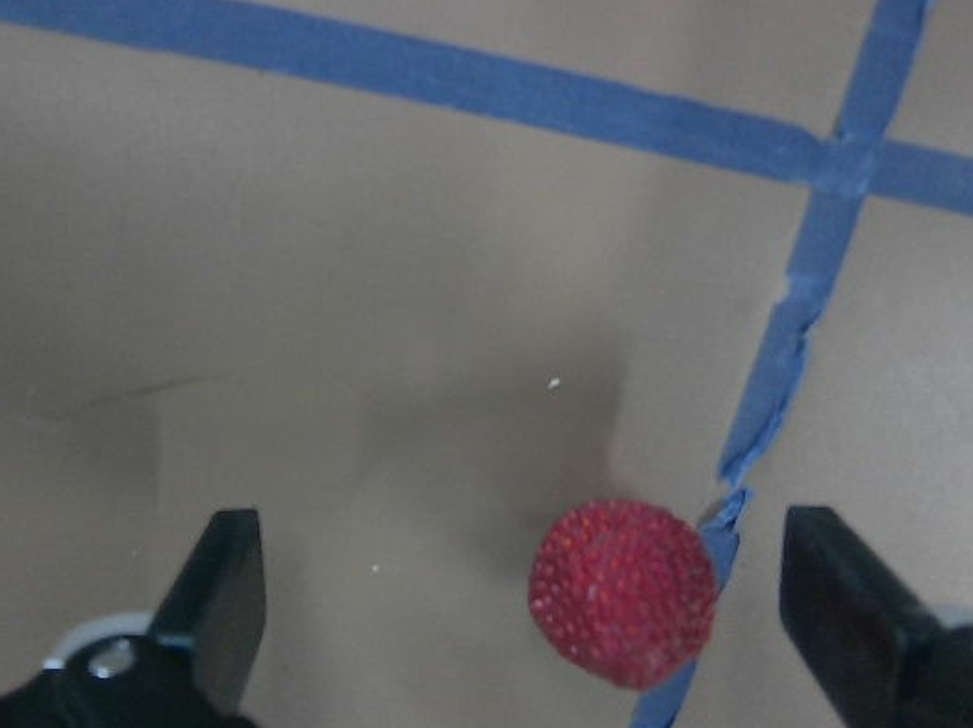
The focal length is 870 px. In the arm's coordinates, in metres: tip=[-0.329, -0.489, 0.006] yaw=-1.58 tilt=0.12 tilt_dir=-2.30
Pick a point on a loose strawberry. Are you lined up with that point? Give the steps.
Loose strawberry: pixel (625, 591)
Spot straight below the gripper: (518, 531)
Offset right in the picture ≈ 0.015 m
Offset up in the picture ≈ -0.002 m
Picture right, in the arm's axes = (cos(yaw), sin(yaw)) = (cos(-1.58), sin(-1.58)) = (-0.009, -1.000)
Picture up, in the arm's axes = (-sin(yaw), cos(yaw)) = (1.000, -0.009)
Move = offset right * picture right + offset up * picture up = 0.015 * (-0.009, -1.000) + (-0.002) * (1.000, -0.009) = (-0.002, -0.015) m
Goal = tip + move = (-0.329, -0.489) + (-0.002, -0.015) = (-0.331, -0.504) m
Distance to move = sqrt((-0.002)^2 + (-0.015)^2) = 0.015 m
Lined up (within 0.02 m)? 0.015 < 0.02, so yes
